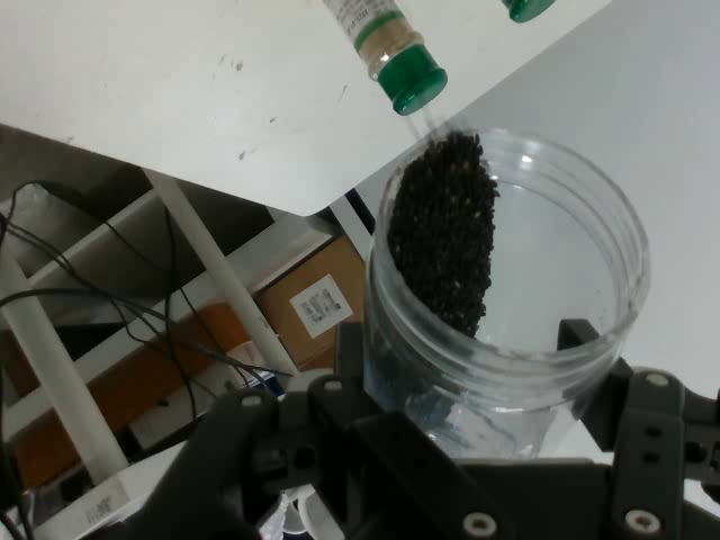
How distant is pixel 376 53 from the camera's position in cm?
38.7

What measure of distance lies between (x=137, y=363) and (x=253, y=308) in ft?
0.925

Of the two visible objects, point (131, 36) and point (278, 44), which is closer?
point (131, 36)

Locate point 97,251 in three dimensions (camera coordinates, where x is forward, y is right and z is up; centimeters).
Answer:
(130.3, -50.1, 3.4)

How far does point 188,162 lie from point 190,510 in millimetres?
457

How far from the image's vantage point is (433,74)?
1.245 ft

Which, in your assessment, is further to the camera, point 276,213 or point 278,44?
point 276,213

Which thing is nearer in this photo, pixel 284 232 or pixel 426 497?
pixel 426 497

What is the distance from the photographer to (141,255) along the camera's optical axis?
1.384 meters

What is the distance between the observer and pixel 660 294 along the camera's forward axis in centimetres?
89.5

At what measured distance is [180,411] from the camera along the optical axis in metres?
1.288

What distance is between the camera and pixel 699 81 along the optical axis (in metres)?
0.861

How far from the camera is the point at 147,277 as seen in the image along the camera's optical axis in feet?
4.875

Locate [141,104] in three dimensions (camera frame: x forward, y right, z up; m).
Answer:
(0.426, -0.136, 0.103)

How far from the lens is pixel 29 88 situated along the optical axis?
14.03 inches

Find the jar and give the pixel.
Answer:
(506, 304)

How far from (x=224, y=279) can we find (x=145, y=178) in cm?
51.8

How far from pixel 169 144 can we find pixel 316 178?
256mm
